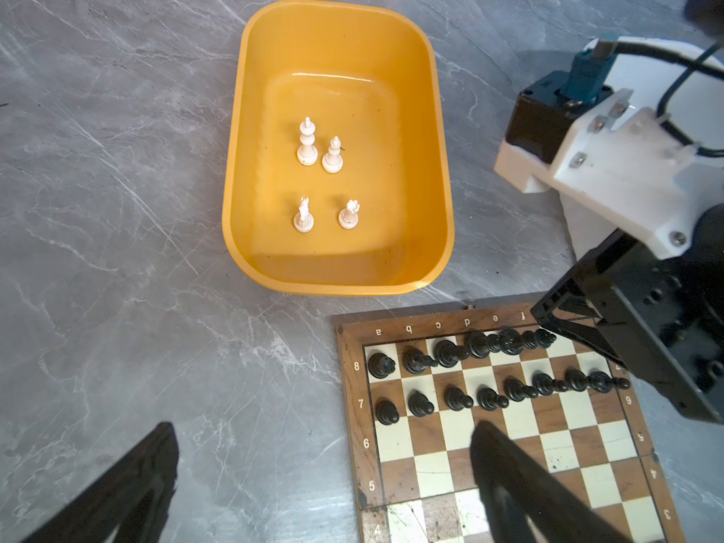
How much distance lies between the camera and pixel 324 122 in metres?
0.304

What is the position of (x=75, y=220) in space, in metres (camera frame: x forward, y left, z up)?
(0.235, 0.248, 0.041)

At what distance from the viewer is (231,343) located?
9.39 inches

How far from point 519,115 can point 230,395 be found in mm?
255

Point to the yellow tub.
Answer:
[339, 284]

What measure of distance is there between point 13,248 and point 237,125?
214mm

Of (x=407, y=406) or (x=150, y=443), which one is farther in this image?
(x=407, y=406)

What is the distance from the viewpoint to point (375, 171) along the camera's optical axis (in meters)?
0.301

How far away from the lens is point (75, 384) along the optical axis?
0.682 ft

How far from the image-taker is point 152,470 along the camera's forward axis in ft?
0.249

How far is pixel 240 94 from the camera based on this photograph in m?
0.222

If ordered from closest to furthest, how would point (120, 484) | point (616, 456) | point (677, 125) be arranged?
point (120, 484) < point (677, 125) < point (616, 456)

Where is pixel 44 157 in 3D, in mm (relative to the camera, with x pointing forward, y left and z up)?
(242, 288, 97)

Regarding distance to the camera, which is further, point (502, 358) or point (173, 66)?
point (173, 66)

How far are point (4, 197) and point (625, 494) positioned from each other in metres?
0.551

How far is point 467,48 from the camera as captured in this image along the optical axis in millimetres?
374

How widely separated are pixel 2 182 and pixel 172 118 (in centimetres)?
15.3

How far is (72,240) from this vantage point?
23.1 cm
